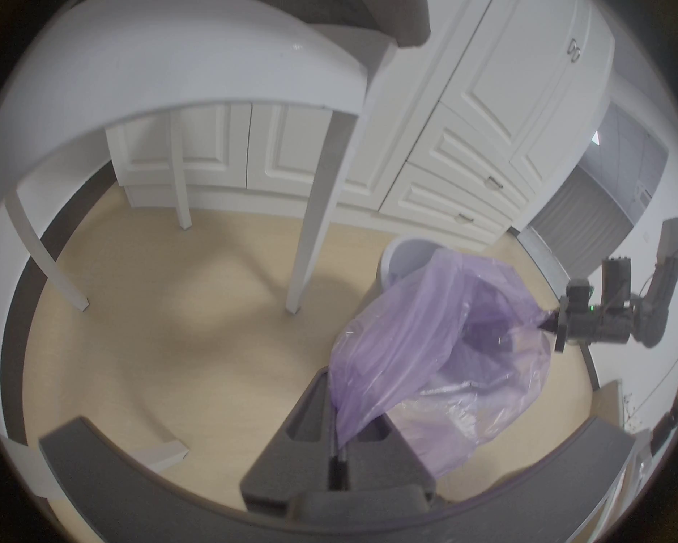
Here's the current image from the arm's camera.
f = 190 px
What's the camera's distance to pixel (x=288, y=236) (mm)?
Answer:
Roughly 508 mm.
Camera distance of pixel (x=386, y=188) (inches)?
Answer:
That's 20.6 in.
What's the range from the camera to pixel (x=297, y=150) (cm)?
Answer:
Its depth is about 39.4 cm.
